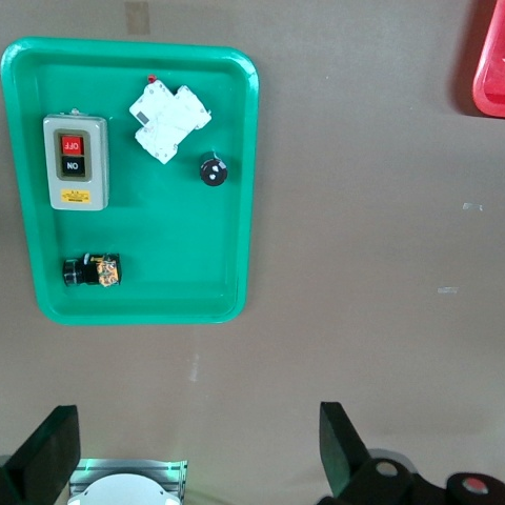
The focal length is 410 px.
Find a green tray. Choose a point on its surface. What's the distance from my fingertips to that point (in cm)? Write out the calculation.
Where the fingertips would meet: at (201, 411), depth ≈ 16.4 cm
Green tray: at (178, 230), depth ≈ 51.9 cm
Forward = object depth - fingertip depth = 51.9 - 16.4 = 35.5 cm
Right of the fingertips ≈ -5.2 cm
Down from the fingertips ≈ -9.5 cm
Straight-line distance = √(forward² + right² + down²) = √(35.5² + (-5.2)² + (-9.5)²) = 37.1 cm
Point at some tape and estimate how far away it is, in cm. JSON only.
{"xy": [141, 20], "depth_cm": 42.2}
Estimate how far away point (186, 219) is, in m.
0.51
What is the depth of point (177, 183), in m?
0.49
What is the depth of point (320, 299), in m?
0.58
